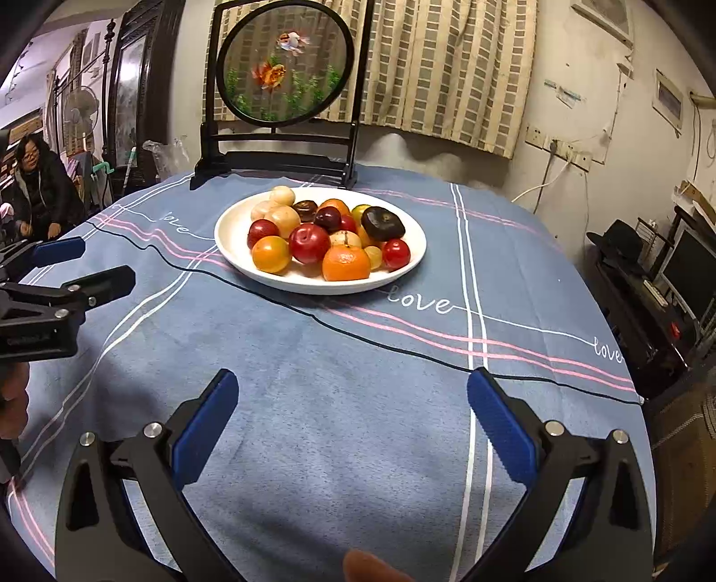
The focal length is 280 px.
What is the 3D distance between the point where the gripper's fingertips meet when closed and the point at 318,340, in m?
0.097

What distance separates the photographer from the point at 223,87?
1.392 ft

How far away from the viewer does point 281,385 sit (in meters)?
0.183

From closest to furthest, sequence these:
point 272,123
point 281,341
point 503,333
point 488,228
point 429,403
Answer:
point 429,403 < point 281,341 < point 503,333 < point 488,228 < point 272,123

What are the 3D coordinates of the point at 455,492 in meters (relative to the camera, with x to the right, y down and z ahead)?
(0.062, 0.122, 0.127)

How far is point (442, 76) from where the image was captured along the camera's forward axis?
0.736 m

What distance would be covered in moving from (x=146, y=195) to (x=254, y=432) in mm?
559

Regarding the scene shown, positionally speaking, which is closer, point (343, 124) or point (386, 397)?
point (386, 397)

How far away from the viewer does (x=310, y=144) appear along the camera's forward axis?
3.627 feet

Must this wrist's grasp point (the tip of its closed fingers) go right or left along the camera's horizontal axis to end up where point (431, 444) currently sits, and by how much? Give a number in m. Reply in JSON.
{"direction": "right", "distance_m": 0.049}

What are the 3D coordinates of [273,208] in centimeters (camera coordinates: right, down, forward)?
(-10.1, -10.5, 32.1)

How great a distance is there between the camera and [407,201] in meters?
0.471

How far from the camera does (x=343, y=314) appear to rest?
0.815ft

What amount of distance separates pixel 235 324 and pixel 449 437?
193 mm

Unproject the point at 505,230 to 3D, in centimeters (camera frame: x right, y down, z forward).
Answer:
(26.5, -10.8, 42.1)

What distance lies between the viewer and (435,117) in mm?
851

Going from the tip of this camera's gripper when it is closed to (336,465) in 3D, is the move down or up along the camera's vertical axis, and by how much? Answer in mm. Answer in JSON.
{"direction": "down", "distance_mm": 67}

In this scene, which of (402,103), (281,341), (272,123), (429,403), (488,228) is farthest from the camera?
(402,103)

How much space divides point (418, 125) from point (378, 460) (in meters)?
1.053

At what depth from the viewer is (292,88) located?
42.5cm

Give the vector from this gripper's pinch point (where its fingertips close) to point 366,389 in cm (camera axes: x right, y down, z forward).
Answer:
(0.7, 3.3, 5.9)

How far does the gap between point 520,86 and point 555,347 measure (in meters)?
0.962

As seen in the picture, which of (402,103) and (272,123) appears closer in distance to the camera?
(272,123)

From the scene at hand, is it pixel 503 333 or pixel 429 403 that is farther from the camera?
pixel 503 333

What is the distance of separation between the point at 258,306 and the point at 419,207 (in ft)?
1.104

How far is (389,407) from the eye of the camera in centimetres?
17.8

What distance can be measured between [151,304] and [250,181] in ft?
1.252
